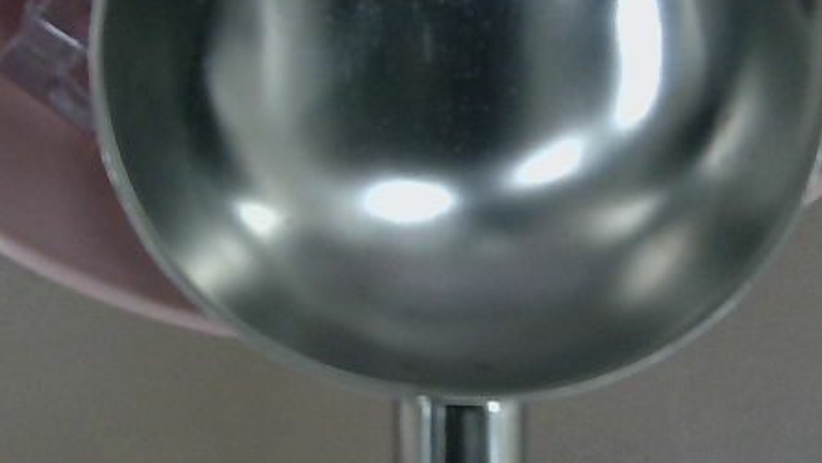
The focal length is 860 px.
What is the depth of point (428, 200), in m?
0.116
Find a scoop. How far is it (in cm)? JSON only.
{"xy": [463, 104], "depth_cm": 11.8}
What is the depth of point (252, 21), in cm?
12.2
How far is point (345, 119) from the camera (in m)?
0.118
